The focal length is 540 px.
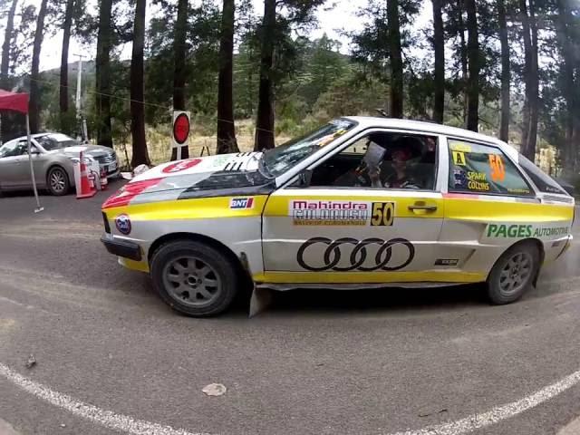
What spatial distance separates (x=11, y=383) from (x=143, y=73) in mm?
13106

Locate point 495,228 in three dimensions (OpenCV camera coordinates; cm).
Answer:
(172, 9, 452)

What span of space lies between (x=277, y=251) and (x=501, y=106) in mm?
15553

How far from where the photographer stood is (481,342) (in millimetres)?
4051

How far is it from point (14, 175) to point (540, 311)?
1042cm

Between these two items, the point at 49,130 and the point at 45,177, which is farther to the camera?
the point at 49,130

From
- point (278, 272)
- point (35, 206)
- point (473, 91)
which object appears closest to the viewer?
point (278, 272)

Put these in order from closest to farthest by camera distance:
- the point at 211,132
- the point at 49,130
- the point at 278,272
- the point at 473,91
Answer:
the point at 278,272, the point at 473,91, the point at 49,130, the point at 211,132

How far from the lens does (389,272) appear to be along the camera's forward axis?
4.40 m

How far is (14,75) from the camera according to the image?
1046 inches

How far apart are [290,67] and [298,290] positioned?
10316 millimetres

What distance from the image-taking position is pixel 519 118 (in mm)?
20562

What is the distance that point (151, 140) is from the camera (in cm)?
2184

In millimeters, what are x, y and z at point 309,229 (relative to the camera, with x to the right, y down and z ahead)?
(150, 94, 4160)

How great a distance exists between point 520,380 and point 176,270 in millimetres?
2615

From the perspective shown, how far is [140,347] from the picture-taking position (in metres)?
3.80

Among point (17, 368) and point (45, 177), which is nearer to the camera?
point (17, 368)

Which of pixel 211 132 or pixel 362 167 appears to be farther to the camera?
pixel 211 132

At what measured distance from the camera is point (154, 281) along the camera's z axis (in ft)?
14.2

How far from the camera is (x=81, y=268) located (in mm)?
5520

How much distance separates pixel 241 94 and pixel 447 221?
19.0m

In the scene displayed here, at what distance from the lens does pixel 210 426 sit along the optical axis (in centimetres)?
294

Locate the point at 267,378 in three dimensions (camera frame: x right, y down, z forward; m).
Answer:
(-0.14, 1.03, 3.44)
